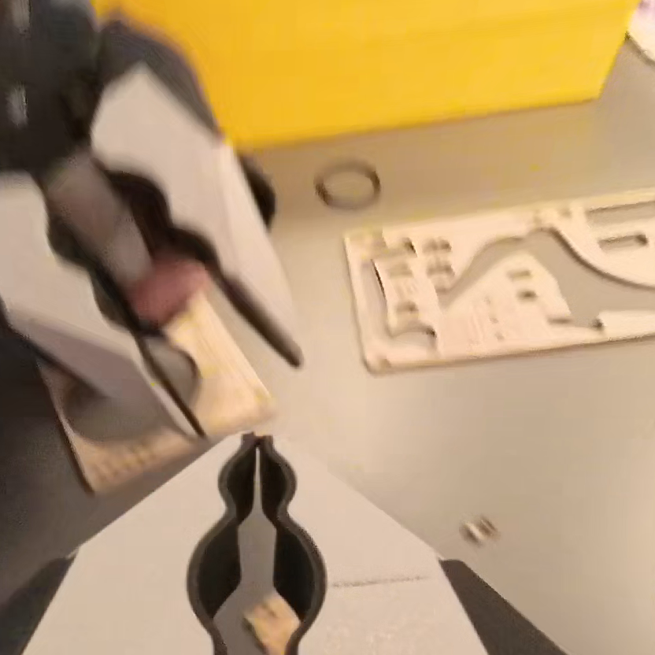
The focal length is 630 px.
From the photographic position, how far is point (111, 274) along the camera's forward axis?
0.742 ft

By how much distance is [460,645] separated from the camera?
2.97 inches

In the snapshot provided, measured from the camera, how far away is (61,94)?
20.1 cm

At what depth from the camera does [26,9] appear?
0.219 meters

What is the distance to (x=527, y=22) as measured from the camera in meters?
0.395

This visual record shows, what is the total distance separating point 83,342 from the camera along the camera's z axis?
156 millimetres

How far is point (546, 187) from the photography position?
384mm

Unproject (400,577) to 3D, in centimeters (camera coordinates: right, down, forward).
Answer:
(1.0, 3.7, 8.7)

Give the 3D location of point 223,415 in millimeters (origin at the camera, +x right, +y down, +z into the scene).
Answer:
(-49, 43, 284)

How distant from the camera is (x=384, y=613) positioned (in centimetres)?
8.0

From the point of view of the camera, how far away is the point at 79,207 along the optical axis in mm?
210
